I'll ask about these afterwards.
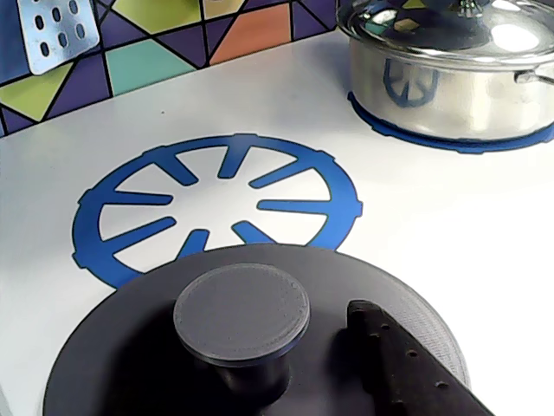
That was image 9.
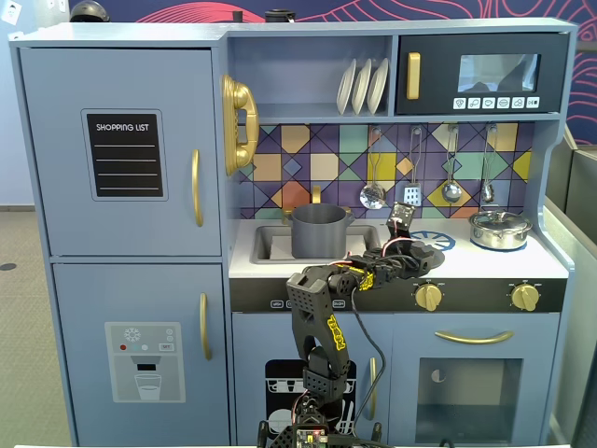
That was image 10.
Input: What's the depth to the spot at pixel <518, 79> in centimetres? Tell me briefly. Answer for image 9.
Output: Estimated at 19.7 cm.
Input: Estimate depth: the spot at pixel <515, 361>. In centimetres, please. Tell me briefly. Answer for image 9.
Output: Somewhere near 12.7 cm.
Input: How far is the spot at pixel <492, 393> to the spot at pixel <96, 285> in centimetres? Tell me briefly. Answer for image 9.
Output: ~10.8 cm
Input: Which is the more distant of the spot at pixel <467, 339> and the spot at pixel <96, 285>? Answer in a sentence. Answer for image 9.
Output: The spot at pixel <96, 285> is further.
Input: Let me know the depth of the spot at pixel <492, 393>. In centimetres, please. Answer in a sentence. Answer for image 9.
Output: The depth is 12.0 cm.
